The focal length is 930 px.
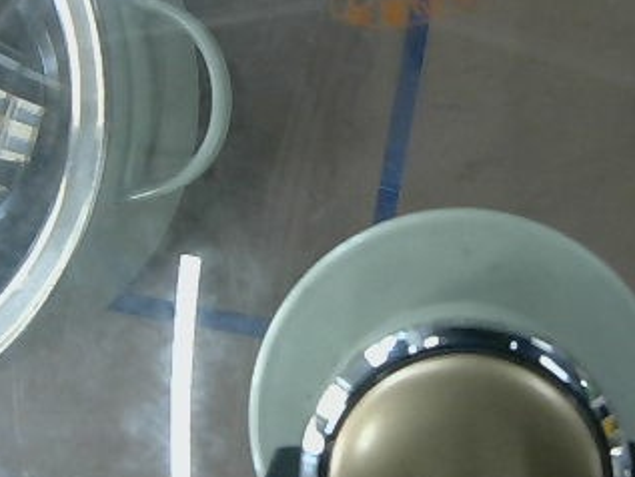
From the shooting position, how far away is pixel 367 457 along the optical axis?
129mm

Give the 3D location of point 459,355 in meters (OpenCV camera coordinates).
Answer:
(0.019, 0.016, 0.127)

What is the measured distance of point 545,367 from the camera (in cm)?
12.6

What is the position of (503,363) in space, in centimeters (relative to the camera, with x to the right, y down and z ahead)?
(2.5, 1.7, 12.6)

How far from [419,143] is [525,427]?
248mm

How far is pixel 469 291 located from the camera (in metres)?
0.145

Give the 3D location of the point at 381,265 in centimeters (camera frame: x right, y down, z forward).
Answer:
(1.0, 0.4, 14.9)

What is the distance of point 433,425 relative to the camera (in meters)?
0.127

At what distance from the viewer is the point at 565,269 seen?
0.478ft

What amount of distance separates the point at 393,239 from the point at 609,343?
0.038 meters

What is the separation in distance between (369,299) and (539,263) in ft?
0.091

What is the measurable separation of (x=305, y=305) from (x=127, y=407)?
0.096 m

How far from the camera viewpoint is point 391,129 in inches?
14.09

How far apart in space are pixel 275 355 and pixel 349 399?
28 millimetres

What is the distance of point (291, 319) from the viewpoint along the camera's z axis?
155 millimetres

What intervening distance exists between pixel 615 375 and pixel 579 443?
0.084 feet

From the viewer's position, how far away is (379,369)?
13.1 cm

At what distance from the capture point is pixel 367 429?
129 mm
